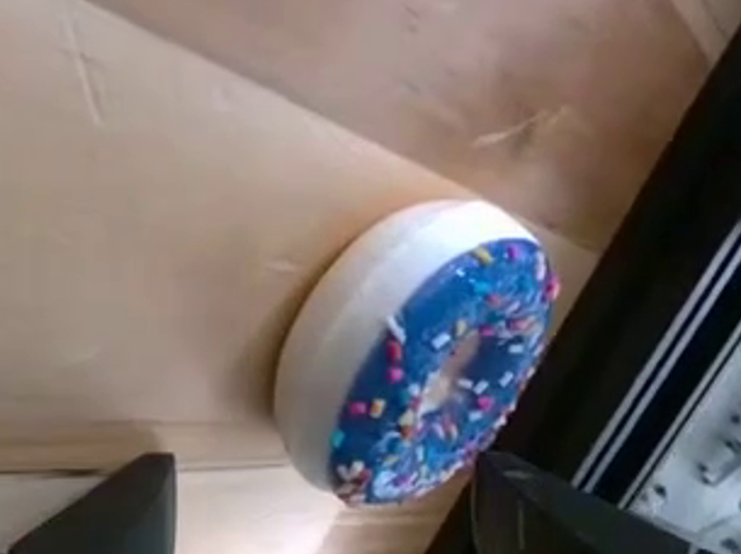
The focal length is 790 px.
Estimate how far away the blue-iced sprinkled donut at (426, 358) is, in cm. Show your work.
Actual size ≈ 5.1 cm
Opposite edges: (334, 494), (489, 205)
Apparent size = √((489 − 334)² + (494 − 205)²) = 328 px
Distance = focal length × actual size / apparent size = 790 × 5.1 / 328 = 12.3 cm
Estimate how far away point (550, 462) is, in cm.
19.3
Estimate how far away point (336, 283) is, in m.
0.117
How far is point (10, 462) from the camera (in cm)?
10.3
